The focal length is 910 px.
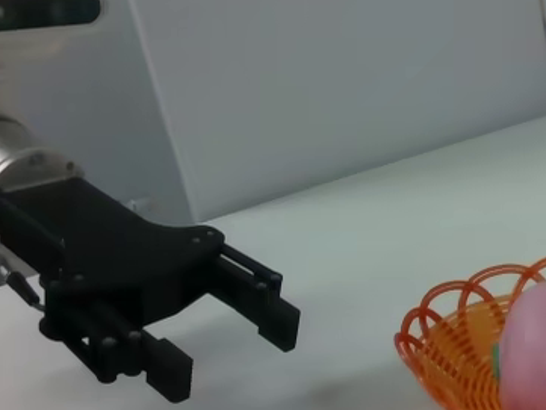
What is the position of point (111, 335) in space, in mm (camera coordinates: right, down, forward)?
(-58, 47, 340)

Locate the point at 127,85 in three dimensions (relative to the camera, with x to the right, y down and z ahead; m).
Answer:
(-0.141, -0.117, 0.922)

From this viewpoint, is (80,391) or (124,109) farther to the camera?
(124,109)

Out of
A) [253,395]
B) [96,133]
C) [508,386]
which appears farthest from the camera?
[96,133]

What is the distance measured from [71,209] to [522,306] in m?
0.192

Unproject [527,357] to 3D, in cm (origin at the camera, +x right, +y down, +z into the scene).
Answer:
(8.9, 5.4, 31.6)

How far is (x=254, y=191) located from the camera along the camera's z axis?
84.8 cm

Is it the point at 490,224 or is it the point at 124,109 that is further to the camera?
the point at 124,109

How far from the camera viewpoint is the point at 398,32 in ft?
2.794

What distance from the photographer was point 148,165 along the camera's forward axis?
0.943m

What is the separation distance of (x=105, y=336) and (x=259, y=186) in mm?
516

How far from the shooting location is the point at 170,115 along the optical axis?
81.7cm

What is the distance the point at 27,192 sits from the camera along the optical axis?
40.8 cm

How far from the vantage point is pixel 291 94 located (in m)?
0.837

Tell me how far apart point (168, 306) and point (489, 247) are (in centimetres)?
28.0

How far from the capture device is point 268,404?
1.469 feet

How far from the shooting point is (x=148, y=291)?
35.8 centimetres

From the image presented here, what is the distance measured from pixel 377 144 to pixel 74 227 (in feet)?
1.713

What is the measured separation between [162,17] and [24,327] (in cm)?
28.9

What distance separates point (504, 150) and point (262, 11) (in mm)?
252

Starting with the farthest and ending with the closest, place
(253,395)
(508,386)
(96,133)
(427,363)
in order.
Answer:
(96,133)
(253,395)
(427,363)
(508,386)

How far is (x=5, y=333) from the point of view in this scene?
66.5cm
